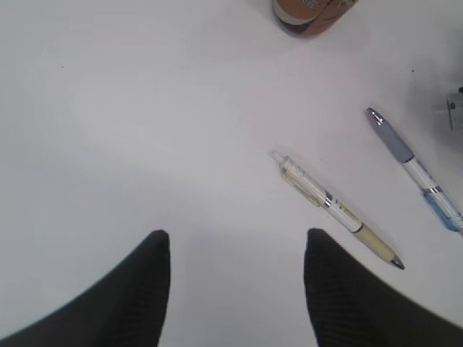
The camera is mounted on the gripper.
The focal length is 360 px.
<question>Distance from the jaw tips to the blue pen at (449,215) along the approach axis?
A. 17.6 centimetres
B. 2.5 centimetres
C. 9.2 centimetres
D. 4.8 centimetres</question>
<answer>A</answer>
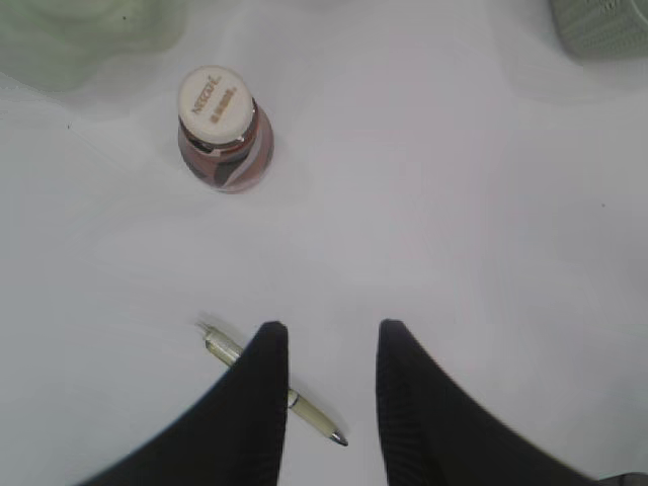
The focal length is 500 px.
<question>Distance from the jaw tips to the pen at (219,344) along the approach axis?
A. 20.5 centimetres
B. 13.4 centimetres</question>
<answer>A</answer>
